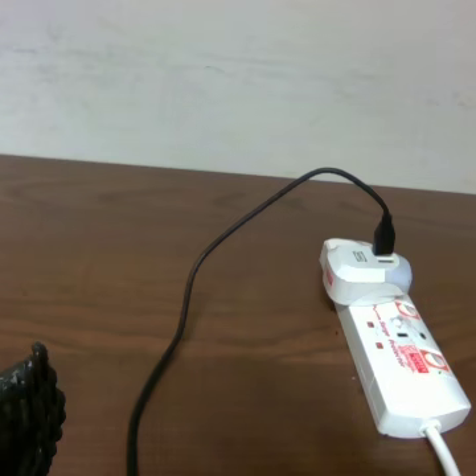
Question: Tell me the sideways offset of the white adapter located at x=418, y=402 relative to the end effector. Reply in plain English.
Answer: To line the gripper up with the white adapter located at x=418, y=402, it needs to move 99 mm right.

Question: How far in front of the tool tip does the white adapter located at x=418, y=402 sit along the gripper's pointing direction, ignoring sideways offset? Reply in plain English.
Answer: The gripper's remaining advance to be level with the white adapter located at x=418, y=402 is 134 mm.

